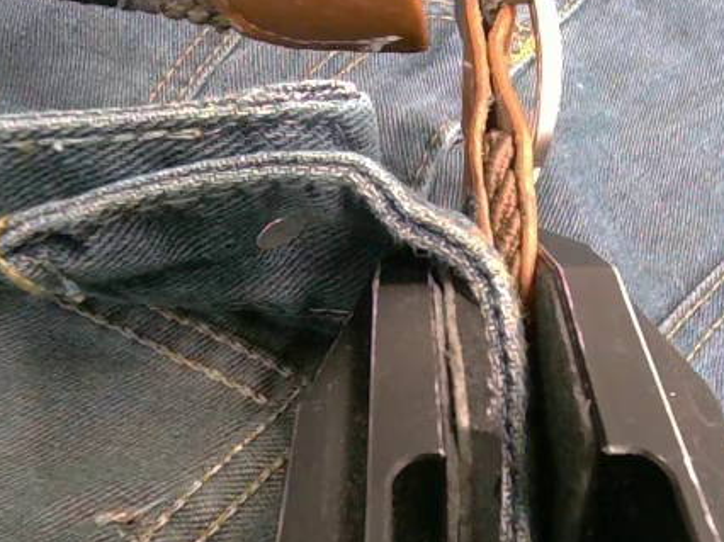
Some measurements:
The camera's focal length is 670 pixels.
Operator: Taking depth into account, what's the distance between the point at (345, 442) and the point at (544, 401), in millimetres? Answer in a sentence.
Robot: A string stretched from the point at (345, 442) to the point at (544, 401) would measure 20 millimetres.
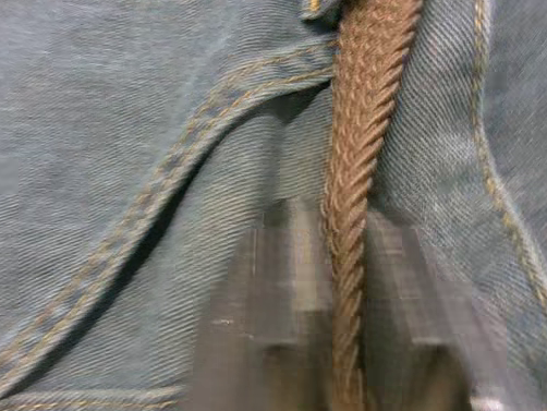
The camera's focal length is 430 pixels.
Operator: Taking depth into account, what's the distance between the point at (1, 96) and the point at (207, 157), in millimetres? Answer in a sentence.
Robot: A string stretched from the point at (1, 96) to the point at (207, 157) would measure 62 millimetres.
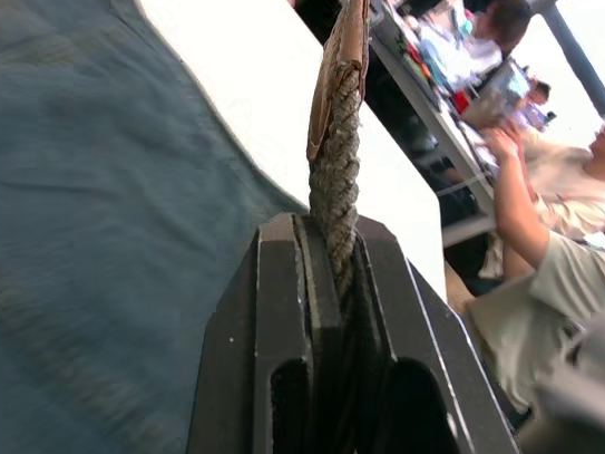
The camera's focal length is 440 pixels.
Operator: Taking depth into account, what's the distance between the point at (371, 227) and the point at (124, 276), in millimetres? Answer in a sentence.
Robot: A string stretched from the point at (371, 227) to the point at (124, 276) would measure 133 millimetres.
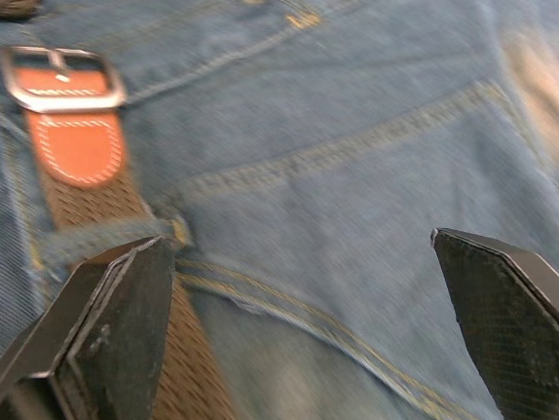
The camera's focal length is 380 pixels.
Operator: Taking depth into account, what's the distance between the point at (418, 163) and the point at (62, 337), in millimetres? Answer in a sentence.
Robot: A string stretched from the point at (418, 163) to the point at (62, 337) would measure 183 millimetres.
